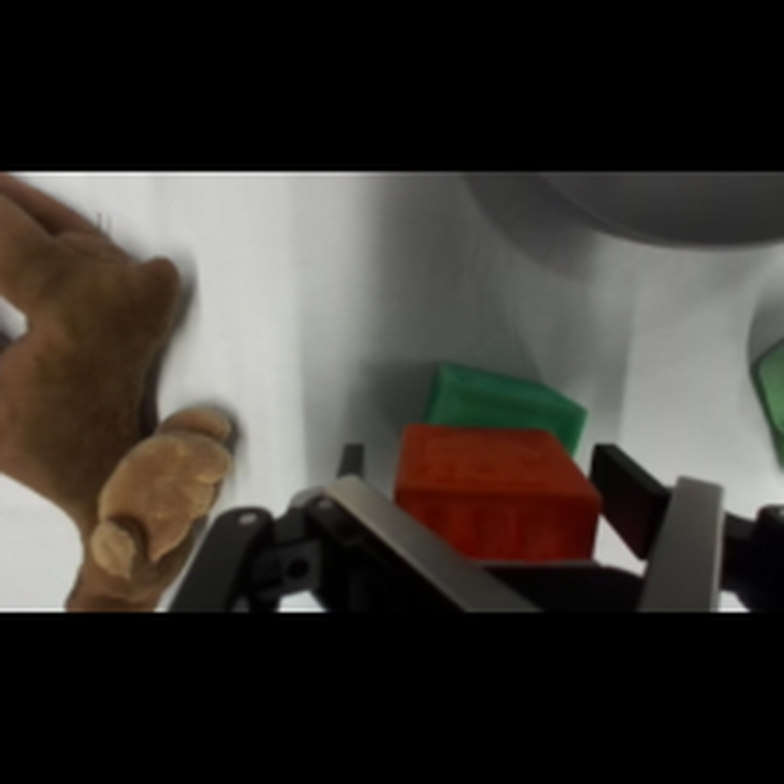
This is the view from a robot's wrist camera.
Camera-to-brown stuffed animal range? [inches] 6.8 inches
